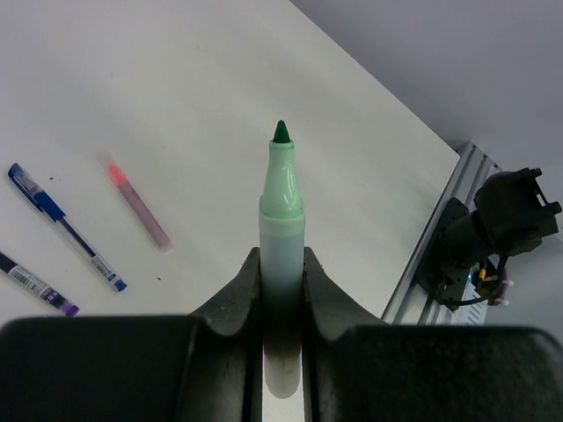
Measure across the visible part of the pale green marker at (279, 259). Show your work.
Physical size ~ 1.3 cm
Opposite edges: (260, 259), (303, 259)
Size in pixels = 303 - 260 = 43 px
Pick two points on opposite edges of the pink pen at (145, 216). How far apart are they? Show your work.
Physical size ~ 10.6 cm
Opposite edges: (109, 164), (168, 249)
Size in pixels = sqrt((168 - 109)**2 + (249 - 164)**2) = 103 px
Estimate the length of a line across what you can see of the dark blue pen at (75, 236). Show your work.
Physical size ~ 14.6 cm
Opposite edges: (11, 168), (124, 287)
Size in pixels = sqrt((124 - 11)**2 + (287 - 168)**2) = 164 px
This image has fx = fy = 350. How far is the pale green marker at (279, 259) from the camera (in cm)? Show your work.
Depth = focal length * physical size / size in pixels = 350 * 1.3 / 43 = 10.6 cm
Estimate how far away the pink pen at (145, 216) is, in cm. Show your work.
Depth = focal length * physical size / size in pixels = 350 * 10.6 / 103 = 36.0 cm
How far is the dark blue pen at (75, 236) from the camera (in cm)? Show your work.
Depth = focal length * physical size / size in pixels = 350 * 14.6 / 164 = 31.2 cm
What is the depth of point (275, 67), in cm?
54.7
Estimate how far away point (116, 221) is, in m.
0.324
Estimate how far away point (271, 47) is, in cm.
57.0
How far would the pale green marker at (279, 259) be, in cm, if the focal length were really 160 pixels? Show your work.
Depth = focal length * physical size / size in pixels = 160 * 1.3 / 43 = 4.8 cm
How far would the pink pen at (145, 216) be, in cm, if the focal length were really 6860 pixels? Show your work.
Depth = focal length * physical size / size in pixels = 6860 * 10.6 / 103 = 706.0 cm
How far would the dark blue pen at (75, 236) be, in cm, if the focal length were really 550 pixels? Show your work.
Depth = focal length * physical size / size in pixels = 550 * 14.6 / 164 = 49.0 cm
